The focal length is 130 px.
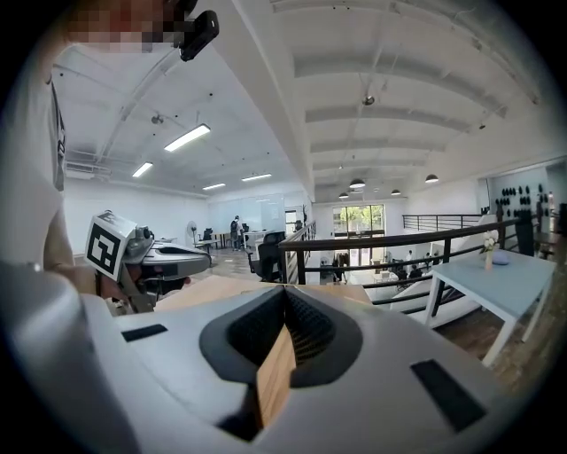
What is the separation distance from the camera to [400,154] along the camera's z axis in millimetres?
4147

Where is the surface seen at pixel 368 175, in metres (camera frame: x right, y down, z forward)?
(4.094, -2.392, 5.855)

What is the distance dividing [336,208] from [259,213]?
13.124 feet

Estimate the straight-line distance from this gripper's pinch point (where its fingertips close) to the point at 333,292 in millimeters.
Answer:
813

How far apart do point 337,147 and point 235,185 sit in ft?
16.177

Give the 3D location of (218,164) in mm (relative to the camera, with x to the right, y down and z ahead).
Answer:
(-2987, -2610, 5319)

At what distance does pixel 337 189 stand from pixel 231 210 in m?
5.596

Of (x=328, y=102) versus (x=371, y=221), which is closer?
(x=328, y=102)

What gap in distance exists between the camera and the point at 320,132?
362.7 cm

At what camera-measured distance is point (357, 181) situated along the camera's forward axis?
12.982 feet

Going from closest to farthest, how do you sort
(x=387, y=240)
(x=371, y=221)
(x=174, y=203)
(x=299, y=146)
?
(x=387, y=240) → (x=299, y=146) → (x=174, y=203) → (x=371, y=221)

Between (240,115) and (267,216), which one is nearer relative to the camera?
(240,115)

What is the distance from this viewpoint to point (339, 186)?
6777 millimetres

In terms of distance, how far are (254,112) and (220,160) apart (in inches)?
122.35

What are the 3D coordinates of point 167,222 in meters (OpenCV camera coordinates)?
(-5.470, -0.052, 5.056)

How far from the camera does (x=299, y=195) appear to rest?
6.056 m

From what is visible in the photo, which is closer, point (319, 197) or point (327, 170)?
point (327, 170)

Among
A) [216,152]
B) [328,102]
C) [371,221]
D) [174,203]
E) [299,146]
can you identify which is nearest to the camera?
[299,146]

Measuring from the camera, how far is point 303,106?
2606mm

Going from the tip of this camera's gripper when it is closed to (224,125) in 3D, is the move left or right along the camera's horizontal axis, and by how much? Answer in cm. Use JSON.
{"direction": "left", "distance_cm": 164.5}

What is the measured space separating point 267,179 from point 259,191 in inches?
28.41

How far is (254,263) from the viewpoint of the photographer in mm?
2247

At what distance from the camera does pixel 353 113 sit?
262.6cm

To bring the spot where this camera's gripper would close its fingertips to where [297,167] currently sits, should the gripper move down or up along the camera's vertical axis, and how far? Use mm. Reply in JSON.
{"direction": "up", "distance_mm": 1149}

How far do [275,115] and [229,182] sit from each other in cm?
606.9

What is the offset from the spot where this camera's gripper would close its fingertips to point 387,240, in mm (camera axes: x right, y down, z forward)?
(842, 91, 836)

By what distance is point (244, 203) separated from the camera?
6.301 metres
